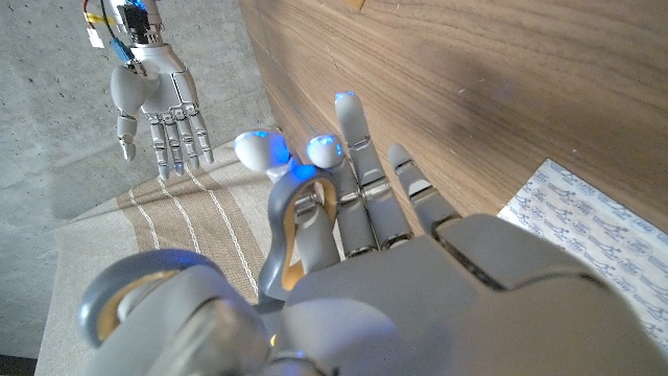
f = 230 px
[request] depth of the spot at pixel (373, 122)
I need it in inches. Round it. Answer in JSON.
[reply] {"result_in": 13}
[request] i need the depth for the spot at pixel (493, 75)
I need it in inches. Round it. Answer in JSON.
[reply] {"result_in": 6}
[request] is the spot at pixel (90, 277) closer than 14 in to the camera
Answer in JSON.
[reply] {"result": false}
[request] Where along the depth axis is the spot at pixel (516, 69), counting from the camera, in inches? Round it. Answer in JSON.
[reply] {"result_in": 6}
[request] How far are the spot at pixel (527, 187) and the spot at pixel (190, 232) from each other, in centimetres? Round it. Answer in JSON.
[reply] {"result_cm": 84}
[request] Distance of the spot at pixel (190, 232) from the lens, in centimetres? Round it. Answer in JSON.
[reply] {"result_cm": 75}
